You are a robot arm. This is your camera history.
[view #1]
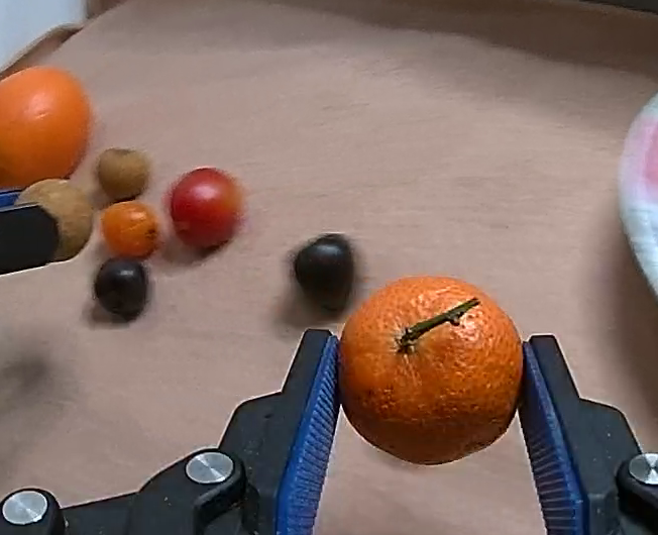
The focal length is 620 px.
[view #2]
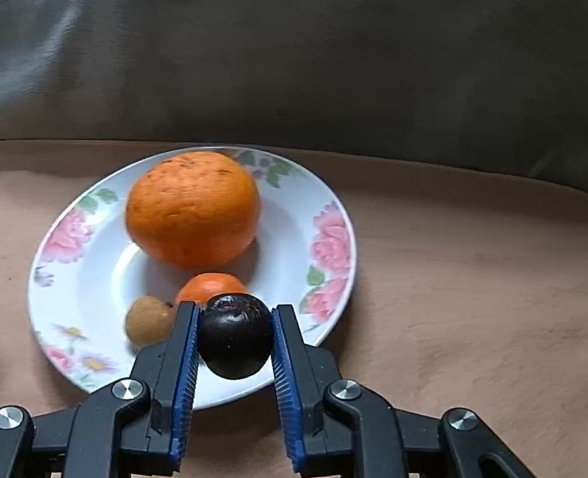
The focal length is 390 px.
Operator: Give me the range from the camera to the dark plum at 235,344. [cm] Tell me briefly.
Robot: About 10.9 centimeters from the camera.
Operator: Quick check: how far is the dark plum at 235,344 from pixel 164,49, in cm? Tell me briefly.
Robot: Estimated: 20.0 centimeters.
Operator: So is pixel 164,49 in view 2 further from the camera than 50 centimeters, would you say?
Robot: no
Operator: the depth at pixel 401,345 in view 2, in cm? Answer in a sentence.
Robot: That's 18.8 centimeters.
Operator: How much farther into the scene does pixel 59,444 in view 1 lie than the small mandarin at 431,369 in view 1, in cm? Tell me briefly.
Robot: 10.2 centimeters behind.
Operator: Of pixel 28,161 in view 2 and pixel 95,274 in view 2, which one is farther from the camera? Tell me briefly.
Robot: Pixel 28,161 in view 2, I'd say.
